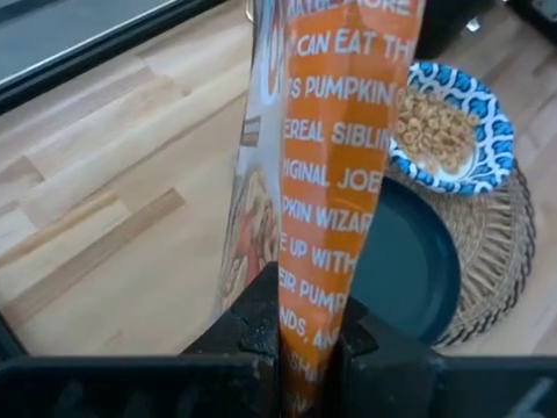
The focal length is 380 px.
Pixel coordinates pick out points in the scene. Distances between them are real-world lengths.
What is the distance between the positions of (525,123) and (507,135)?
117 millimetres

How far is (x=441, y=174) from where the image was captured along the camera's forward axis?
0.479 m

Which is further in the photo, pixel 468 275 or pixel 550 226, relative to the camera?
pixel 550 226

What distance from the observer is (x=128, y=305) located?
0.354 m

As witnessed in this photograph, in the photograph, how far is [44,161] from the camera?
1.261 feet

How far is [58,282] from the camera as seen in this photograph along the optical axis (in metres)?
0.348

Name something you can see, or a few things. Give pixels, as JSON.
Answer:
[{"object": "orange cereal bag", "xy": [325, 174]}]

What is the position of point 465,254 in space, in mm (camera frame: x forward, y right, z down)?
(452, 218, 54)

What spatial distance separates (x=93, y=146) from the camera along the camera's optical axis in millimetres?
403

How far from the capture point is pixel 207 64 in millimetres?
476

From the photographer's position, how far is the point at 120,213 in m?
0.384

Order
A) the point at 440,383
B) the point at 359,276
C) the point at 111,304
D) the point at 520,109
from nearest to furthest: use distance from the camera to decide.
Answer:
the point at 440,383
the point at 111,304
the point at 359,276
the point at 520,109

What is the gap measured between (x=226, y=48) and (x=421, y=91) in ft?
0.858

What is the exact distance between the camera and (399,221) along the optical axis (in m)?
0.432

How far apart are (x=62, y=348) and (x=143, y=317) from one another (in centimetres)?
7.6

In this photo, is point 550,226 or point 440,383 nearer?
point 440,383

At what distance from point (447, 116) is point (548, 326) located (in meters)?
0.277

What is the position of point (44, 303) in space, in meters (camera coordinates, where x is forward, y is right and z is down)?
(0.339, -0.222, 0.090)
